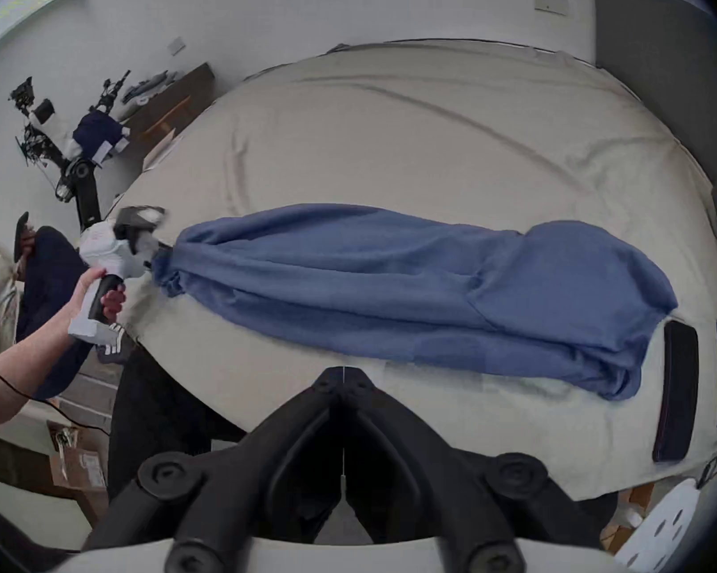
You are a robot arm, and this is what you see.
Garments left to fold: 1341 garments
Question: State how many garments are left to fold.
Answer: 1341 garments

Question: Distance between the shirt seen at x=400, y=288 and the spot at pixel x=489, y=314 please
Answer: 79 millimetres

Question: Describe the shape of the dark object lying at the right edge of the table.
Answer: It is a long, flat rectangle with rounded corners.

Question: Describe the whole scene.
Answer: A piece of clothing is stretched out across a cloth-covered table, with a dark flat object near its right end. On the left, a person's hand holds a white and black gripper device at the end of the fabric. Black gripper jaws fill the bottom of the view, and more mechanical equipment stands near the wall at the upper left.

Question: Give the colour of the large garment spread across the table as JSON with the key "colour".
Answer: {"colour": "blue"}

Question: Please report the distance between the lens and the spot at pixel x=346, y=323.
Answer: 231 millimetres

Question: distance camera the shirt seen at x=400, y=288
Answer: 218 millimetres

